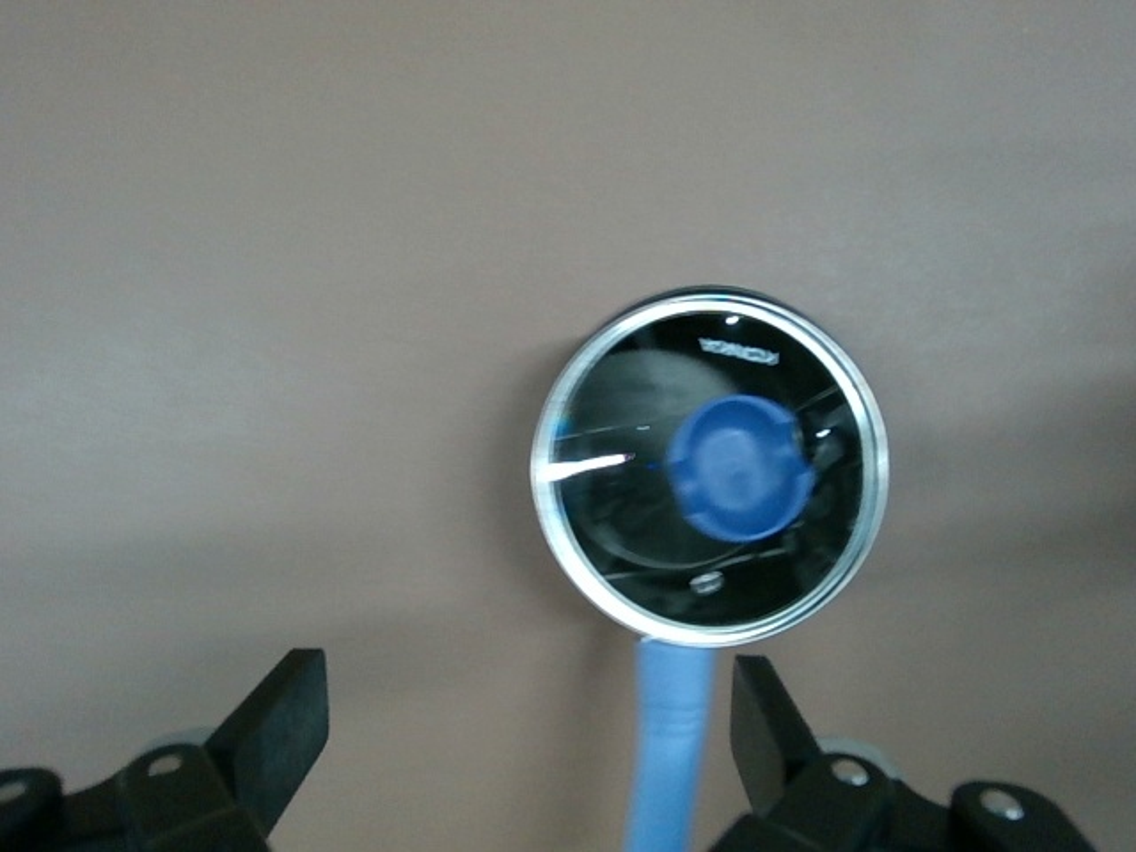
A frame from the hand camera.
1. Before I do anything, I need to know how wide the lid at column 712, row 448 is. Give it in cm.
around 17.1 cm
